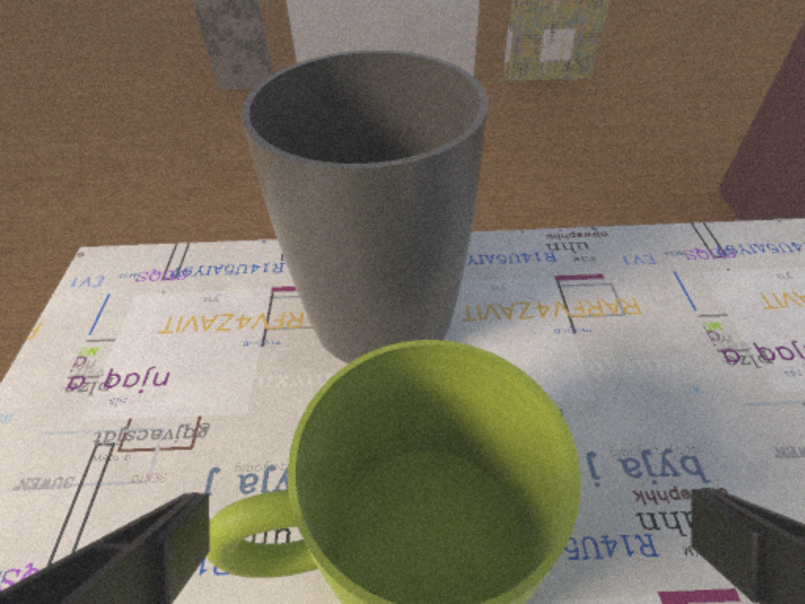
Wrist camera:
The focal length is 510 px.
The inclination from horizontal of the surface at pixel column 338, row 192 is 90°.
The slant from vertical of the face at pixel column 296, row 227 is 1°.
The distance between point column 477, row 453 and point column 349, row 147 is 145 mm.
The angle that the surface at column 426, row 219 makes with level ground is 89°.
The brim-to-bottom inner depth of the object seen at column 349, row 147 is 110 mm.
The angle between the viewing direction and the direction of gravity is 42°.
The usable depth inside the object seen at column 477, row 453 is 66 mm.
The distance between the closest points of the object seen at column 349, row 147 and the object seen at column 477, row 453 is 34 mm.
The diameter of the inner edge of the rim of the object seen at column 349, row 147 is 80 mm.
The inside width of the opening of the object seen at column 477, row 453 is 72 mm.
